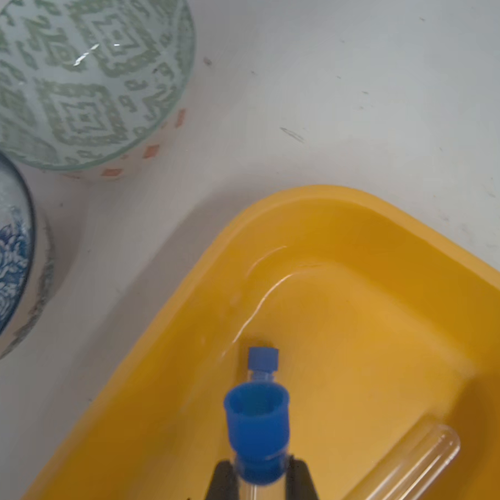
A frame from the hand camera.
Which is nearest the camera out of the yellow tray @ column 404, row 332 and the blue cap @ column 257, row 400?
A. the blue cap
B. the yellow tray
A.
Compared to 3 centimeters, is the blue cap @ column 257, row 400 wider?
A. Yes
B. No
B.
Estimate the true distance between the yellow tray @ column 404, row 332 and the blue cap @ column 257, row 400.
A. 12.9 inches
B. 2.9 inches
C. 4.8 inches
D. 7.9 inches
C.
